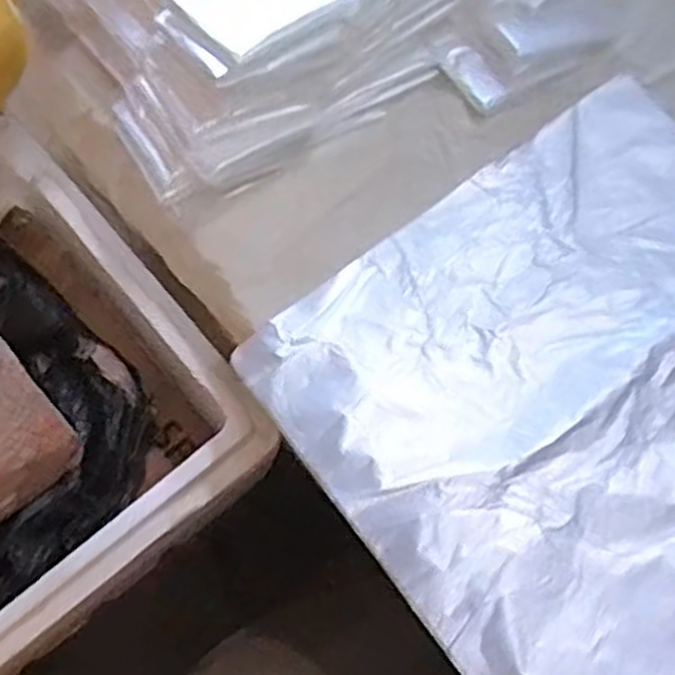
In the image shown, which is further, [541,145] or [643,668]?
[541,145]

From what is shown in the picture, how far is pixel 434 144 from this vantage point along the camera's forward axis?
0.48m

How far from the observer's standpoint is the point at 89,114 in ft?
1.62

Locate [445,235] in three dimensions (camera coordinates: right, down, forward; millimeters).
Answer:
(60, -56, 464)

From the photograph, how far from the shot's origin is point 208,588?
3.061 feet

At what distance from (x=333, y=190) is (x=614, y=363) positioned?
185mm

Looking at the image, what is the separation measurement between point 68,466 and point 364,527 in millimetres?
216

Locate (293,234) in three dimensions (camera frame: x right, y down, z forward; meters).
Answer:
(-0.028, -0.058, 0.460)

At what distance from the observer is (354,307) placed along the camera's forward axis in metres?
0.45

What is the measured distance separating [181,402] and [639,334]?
0.31 metres

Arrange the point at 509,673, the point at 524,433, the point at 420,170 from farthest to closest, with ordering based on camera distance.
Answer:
the point at 420,170
the point at 524,433
the point at 509,673

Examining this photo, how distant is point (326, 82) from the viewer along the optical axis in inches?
18.32

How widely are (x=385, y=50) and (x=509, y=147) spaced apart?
0.302 ft

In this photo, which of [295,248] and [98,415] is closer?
[295,248]

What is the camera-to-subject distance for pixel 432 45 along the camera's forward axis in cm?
49.6

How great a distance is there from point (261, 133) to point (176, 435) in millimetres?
227

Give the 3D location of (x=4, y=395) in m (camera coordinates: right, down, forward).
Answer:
(-0.218, 0.038, 0.482)

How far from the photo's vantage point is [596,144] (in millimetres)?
492

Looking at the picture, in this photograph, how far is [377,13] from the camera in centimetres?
45.9

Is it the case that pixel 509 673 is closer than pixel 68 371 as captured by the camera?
Yes

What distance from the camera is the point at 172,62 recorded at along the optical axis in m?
0.44

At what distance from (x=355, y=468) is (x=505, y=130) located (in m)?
0.22

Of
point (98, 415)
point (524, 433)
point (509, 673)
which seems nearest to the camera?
point (509, 673)
